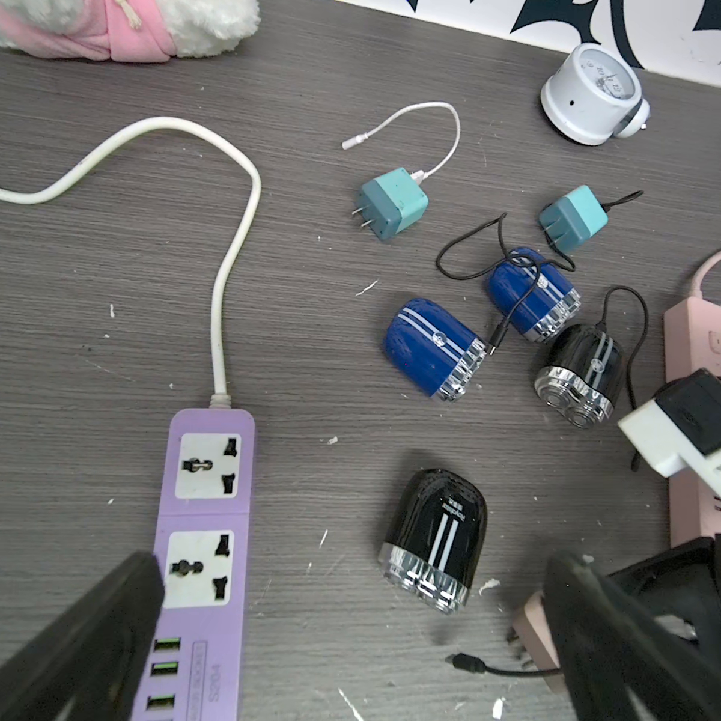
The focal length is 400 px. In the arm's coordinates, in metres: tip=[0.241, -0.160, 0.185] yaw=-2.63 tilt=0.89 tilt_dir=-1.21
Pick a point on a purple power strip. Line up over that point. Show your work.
Purple power strip: pixel (187, 689)
Spot straight below the gripper: (293, 550)
Error right in the picture ≈ -0.051 m
Error up in the picture ≈ -0.055 m
Picture right, in the arm's axes = (cos(yaw), sin(yaw)) = (cos(-2.63), sin(-2.63)) = (-0.872, -0.490)
Picture up, in the arm's axes = (-sin(yaw), cos(yaw)) = (0.490, -0.872)
Move = error right · picture right + error up · picture up = -0.051 · (-0.872, -0.490) + (-0.055) · (0.490, -0.872) = (0.018, 0.073) m
Target = tip + move = (0.241, -0.160) + (0.018, 0.073) = (0.259, -0.087) m
Length of the move = √(0.018² + 0.073²) = 0.075 m
Lined up before moving (within 0.02 m)? 0.075 ≥ 0.02, so no
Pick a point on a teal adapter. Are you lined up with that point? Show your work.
Teal adapter: pixel (392, 199)
Spot straight below the gripper: (293, 550)
Error right in the picture ≈ 0.065 m
Error up in the picture ≈ 0.242 m
Picture right, in the arm's axes = (cos(yaw), sin(yaw)) = (cos(-2.63), sin(-2.63)) = (-0.872, -0.490)
Picture up, in the arm's axes = (-sin(yaw), cos(yaw)) = (0.490, -0.872)
Move = error right · picture right + error up · picture up = 0.065 · (-0.872, -0.490) + 0.242 · (0.490, -0.872) = (0.062, -0.243) m
Target = tip + move = (0.241, -0.160) + (0.062, -0.243) = (0.303, -0.403) m
Length of the move = √(0.062² + (-0.243)²) = 0.251 m
Lined up (within 0.02 m)? 0.251 ≥ 0.02, so no
